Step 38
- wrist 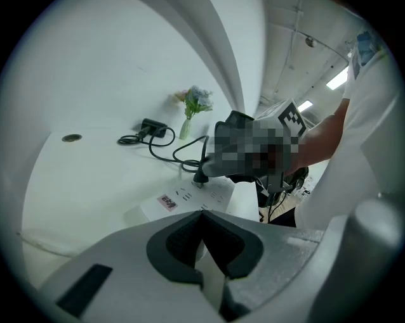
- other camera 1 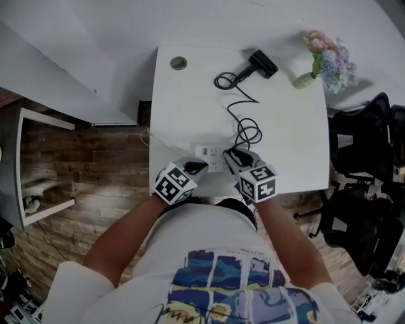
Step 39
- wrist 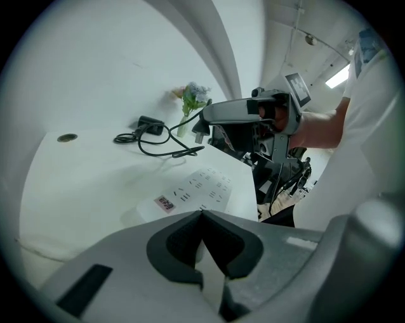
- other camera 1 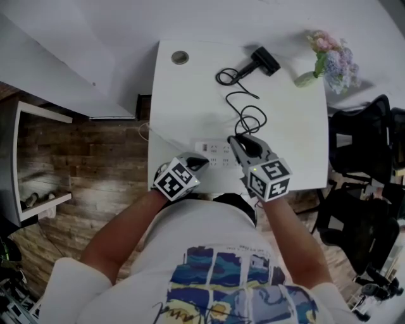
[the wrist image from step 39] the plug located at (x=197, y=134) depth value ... 14 centimetres
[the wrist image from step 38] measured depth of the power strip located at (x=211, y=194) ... 17 centimetres
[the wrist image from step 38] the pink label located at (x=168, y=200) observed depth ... 12 centimetres
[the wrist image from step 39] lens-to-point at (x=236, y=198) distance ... 24 centimetres
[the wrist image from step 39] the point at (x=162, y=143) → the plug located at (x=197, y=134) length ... 27 centimetres
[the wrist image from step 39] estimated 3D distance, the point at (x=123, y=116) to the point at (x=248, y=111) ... 50 centimetres
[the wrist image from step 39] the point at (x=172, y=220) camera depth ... 8 centimetres
